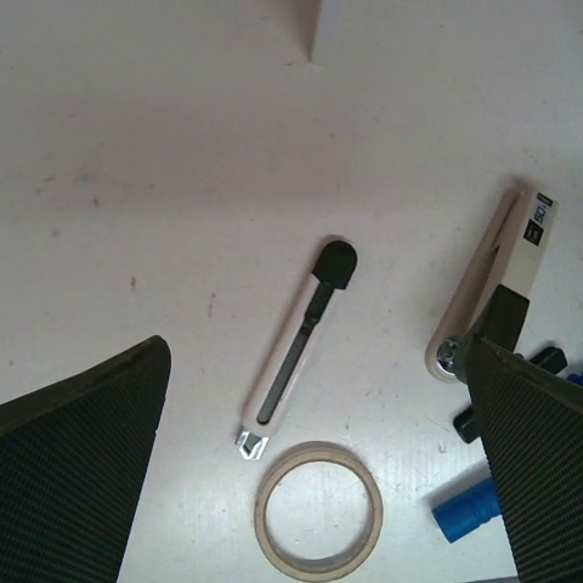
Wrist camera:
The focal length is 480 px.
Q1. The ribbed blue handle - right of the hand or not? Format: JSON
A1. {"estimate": true}

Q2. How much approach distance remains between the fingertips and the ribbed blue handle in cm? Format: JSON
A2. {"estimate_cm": 1.0}

